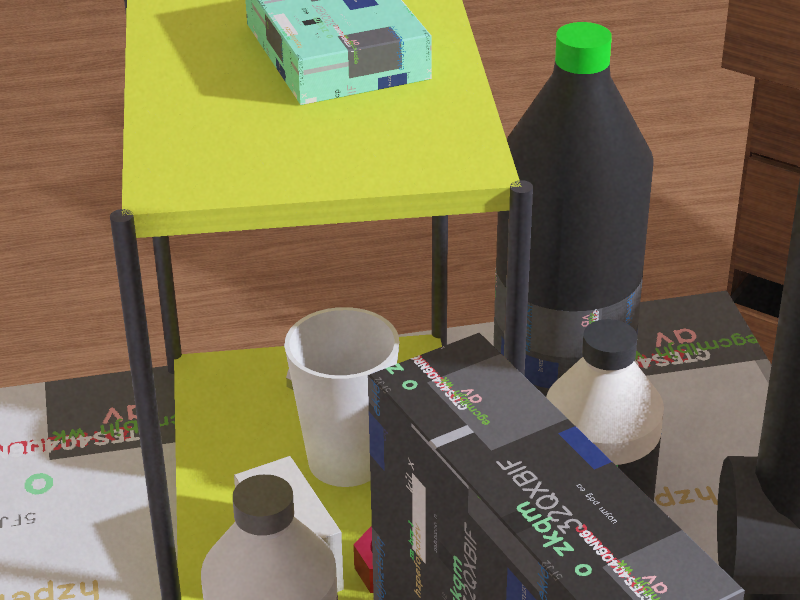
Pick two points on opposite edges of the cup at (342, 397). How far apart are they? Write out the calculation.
Physical size ≈ 11.3 cm
Opposite edges: (342, 307), (342, 486)
Size in pixels = 486 - 307 = 179 px
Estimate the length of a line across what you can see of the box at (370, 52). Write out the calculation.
Physical size ≈ 8.9 cm
Opposite edges: (266, 52), (430, 52)
Size in pixels = 430 - 266 = 164 px
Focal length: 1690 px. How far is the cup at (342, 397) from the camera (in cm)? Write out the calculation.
Depth = focal length * physical size / size in pixels = 1690 * 11.3 / 179 = 106.7 cm
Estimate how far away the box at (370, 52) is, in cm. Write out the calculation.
Depth = focal length * physical size / size in pixels = 1690 * 8.9 / 164 = 91.7 cm
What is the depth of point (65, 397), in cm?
116.4
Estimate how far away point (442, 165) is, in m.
0.811
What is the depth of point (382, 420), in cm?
72.9
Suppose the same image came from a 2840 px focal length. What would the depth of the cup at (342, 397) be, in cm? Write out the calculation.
Depth = focal length * physical size / size in pixels = 2840 * 11.3 / 179 = 179.3 cm
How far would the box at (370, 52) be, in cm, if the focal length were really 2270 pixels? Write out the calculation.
Depth = focal length * physical size / size in pixels = 2270 * 8.9 / 164 = 123.2 cm
